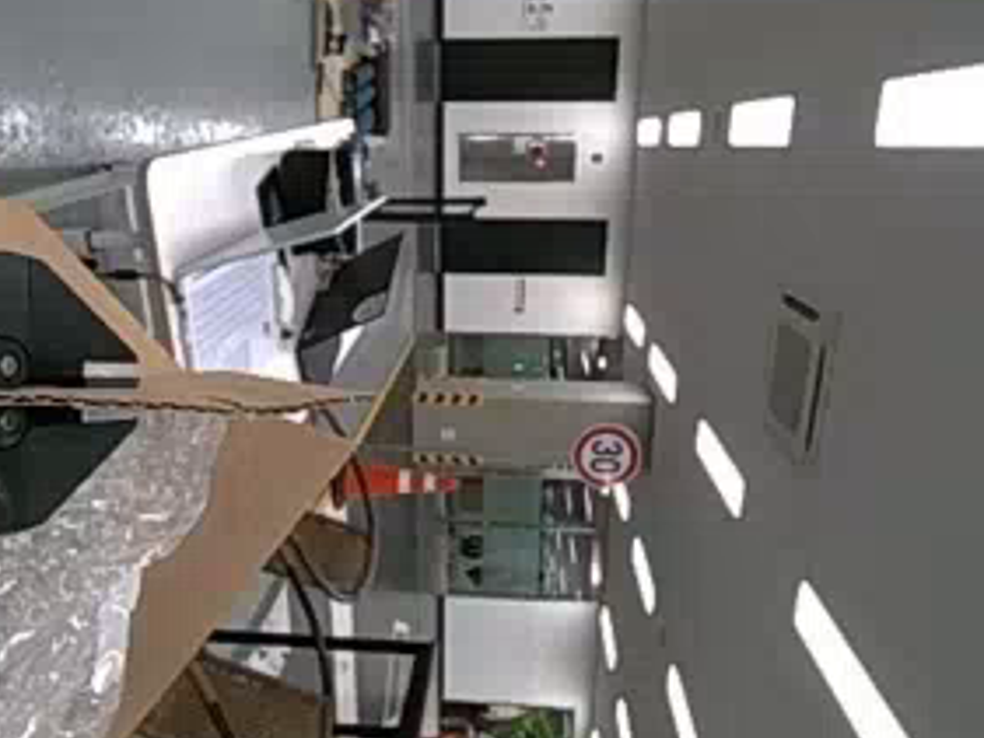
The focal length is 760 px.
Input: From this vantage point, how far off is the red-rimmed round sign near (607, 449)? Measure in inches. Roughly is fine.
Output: 208
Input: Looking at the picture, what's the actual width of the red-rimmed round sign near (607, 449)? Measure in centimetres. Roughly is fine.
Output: 43
